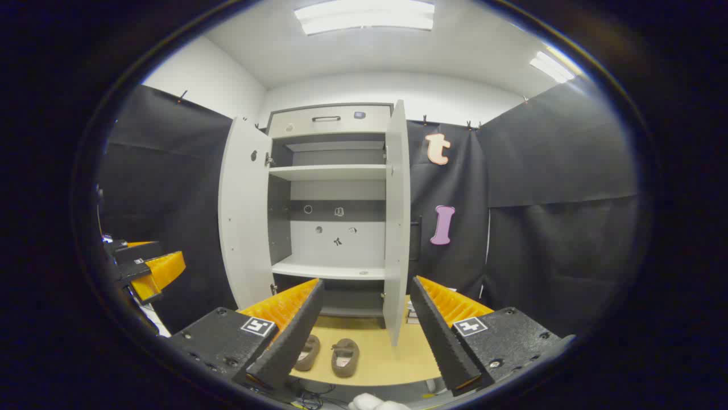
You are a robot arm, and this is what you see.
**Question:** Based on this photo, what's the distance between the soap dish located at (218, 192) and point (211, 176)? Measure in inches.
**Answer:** Not in this picture.

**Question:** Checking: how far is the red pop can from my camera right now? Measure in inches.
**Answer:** Not visible.

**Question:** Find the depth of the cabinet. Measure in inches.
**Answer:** Approximately 37.1 in.

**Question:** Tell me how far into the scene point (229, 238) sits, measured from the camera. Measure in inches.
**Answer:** Approximately 15.8 in.

